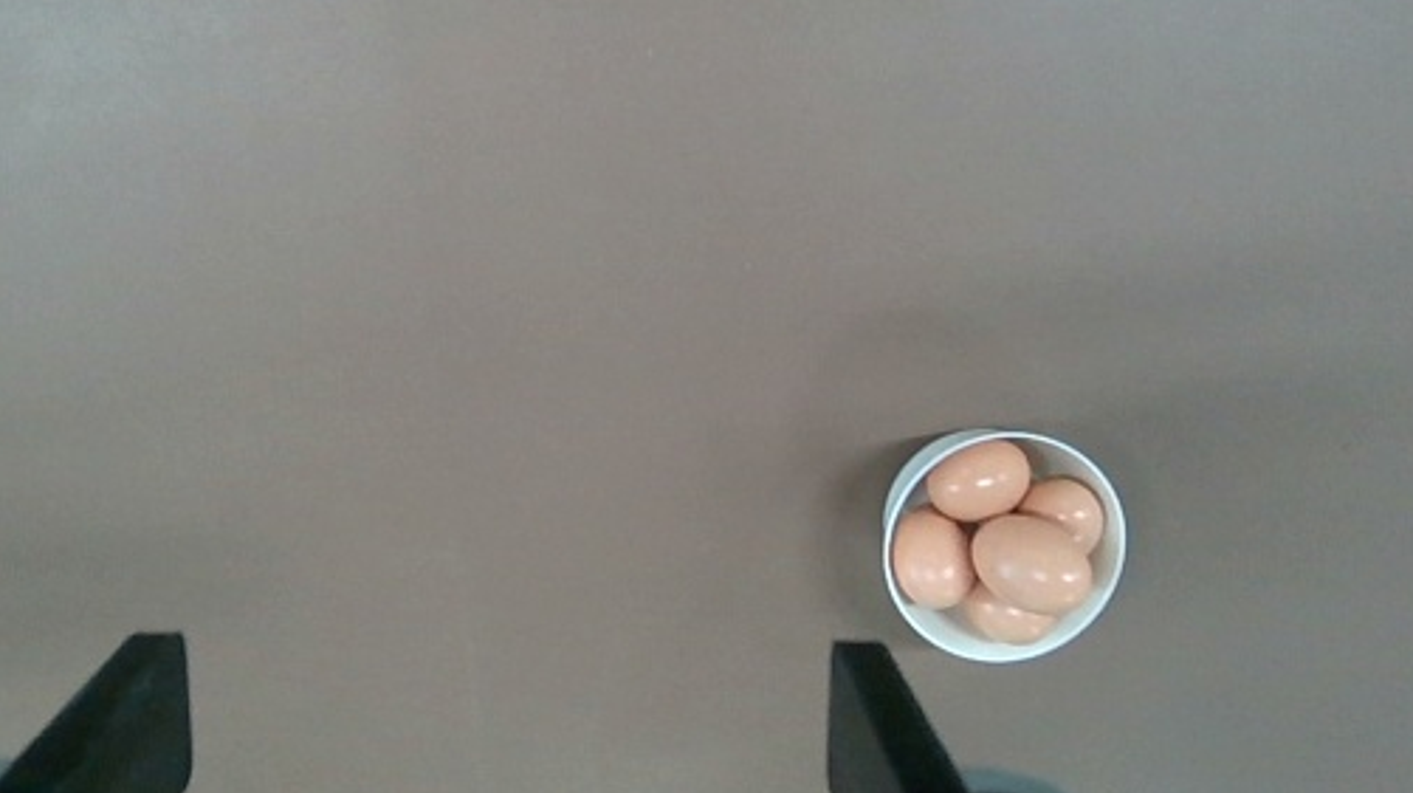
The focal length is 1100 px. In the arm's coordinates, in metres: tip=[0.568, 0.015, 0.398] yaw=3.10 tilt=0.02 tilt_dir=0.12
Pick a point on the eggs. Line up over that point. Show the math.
Eggs: pixel (1030, 560)
Spot straight below the gripper: (576, 290)
Gap right in the image ≈ 0.212 m
Gap up in the image ≈ -0.119 m
Image right, in the arm's axes = (cos(yaw), sin(yaw)) = (cos(3.10), sin(3.10)) = (-0.999, 0.042)
Image up, in the arm's axes = (-sin(yaw), cos(yaw)) = (-0.042, -0.999)
Move = gap right × image right + gap up × image up = 0.212 × (-0.999, 0.042) + (-0.119) × (-0.042, -0.999) = (-0.207, 0.128) m
New position = tip + move = (0.568, 0.015) + (-0.207, 0.128) = (0.361, 0.143) m
Distance to move = √((-0.207)² + 0.128²) = 0.243 m
Lined up before moving (within 0.02 m)? 0.243 ≥ 0.02, so no
